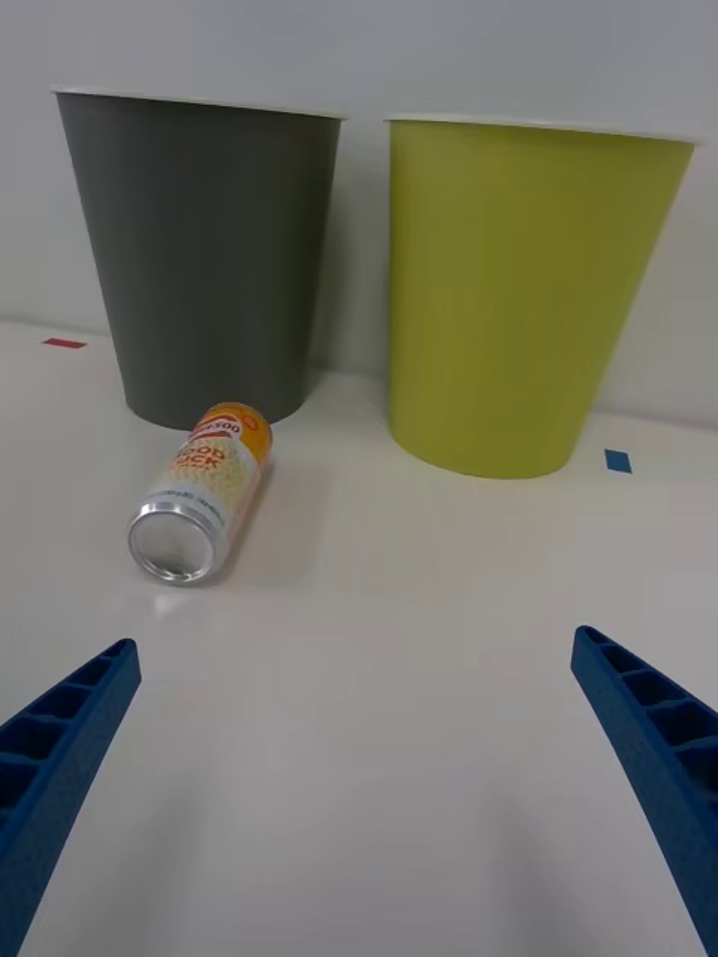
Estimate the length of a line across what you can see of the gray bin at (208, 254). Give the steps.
Real size ≈ 22.9 cm
Edge pixels: (164, 425), (198, 102)
Apparent size = √((198 - 164)² + (425 - 102)²) = 325 px
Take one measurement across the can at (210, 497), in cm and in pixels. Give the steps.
Real size ≈ 5.0 cm
Edge pixels: (168, 469), (242, 518)
Apparent size = √((242 - 168)² + (518 - 469)²) = 89 px
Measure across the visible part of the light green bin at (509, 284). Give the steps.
Real size ≈ 22.7 cm
Edge pixels: (509, 477), (543, 127)
Apparent size = √((543 - 509)² + (477 - 127)²) = 352 px
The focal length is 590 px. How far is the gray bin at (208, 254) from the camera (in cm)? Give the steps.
Distance = focal length · real size / apparent size = 590 · 22.9 / 325 = 41.6 cm
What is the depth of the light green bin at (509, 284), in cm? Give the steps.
Distance = focal length · real size / apparent size = 590 · 22.7 / 352 = 38.0 cm
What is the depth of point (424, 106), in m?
0.467
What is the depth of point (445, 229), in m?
0.360
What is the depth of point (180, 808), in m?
0.214
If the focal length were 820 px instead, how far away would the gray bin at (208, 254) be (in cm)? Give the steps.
Distance = focal length · real size / apparent size = 820 · 22.9 / 325 = 57.8 cm
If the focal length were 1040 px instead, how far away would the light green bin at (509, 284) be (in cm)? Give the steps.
Distance = focal length · real size / apparent size = 1040 · 22.7 / 352 = 67.1 cm
